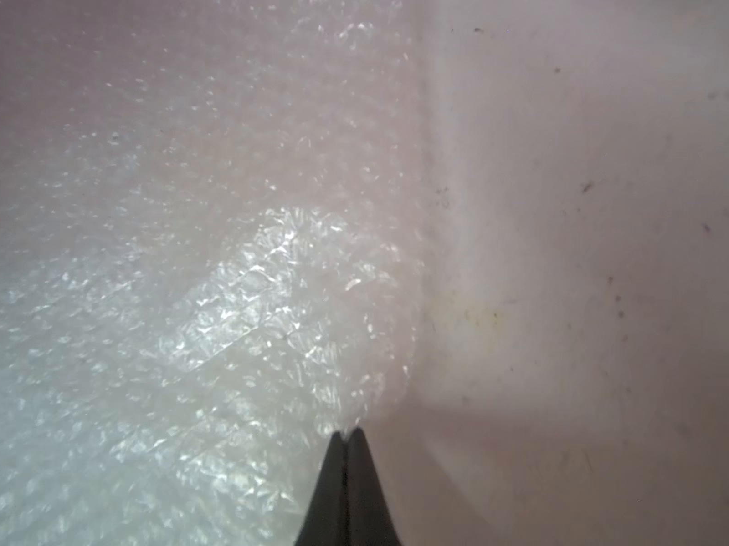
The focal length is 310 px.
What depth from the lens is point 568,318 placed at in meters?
0.112

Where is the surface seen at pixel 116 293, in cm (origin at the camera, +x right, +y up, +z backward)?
(-10.4, -0.8, -12.4)

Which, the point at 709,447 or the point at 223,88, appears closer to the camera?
the point at 709,447

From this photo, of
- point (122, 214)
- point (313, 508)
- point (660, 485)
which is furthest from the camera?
point (122, 214)

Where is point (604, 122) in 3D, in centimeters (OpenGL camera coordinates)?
(9.4, 5.5, -12.3)

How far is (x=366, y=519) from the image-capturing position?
62mm

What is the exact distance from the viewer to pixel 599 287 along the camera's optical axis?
113 mm

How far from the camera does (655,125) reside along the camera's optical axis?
122 mm

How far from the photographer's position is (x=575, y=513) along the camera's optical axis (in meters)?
0.102

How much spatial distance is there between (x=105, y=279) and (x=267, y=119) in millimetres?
94

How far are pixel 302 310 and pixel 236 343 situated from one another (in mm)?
29

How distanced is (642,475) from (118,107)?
0.820 ft

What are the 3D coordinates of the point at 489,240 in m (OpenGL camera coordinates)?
(0.047, 0.011, -0.118)

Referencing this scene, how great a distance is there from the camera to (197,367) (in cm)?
11.7

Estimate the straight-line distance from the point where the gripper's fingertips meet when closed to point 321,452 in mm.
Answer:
23

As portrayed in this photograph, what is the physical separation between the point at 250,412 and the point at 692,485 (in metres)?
0.148

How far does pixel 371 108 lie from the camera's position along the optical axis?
13.0 centimetres

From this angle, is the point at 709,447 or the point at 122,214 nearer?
the point at 709,447

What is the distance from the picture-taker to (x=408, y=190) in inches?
4.83

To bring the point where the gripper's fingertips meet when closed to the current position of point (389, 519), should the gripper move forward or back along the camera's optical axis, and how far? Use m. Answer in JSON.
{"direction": "back", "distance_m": 0.032}

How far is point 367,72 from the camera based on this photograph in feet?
0.437

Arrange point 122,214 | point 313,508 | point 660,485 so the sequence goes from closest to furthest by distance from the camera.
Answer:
point 313,508 → point 660,485 → point 122,214

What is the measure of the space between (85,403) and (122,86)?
0.135 metres

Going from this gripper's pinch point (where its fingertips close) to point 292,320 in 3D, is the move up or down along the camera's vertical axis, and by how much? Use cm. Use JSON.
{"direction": "up", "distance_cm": 3.3}

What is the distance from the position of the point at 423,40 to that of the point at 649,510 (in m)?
0.180

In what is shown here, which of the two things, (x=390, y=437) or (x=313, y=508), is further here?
(x=390, y=437)

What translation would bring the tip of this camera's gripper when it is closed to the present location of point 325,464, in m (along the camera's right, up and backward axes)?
(-0.007, 0.005, 0.017)
